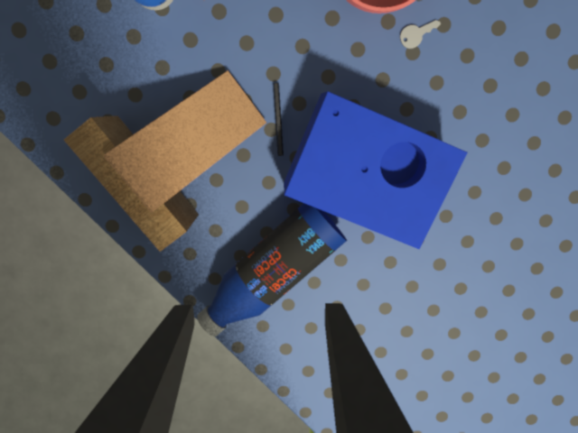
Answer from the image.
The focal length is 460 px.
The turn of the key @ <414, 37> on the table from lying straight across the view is 34 deg.
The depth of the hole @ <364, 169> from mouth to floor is 3 mm.
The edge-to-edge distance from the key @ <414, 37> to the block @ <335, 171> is 71 mm.
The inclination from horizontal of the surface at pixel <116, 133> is 90 deg.
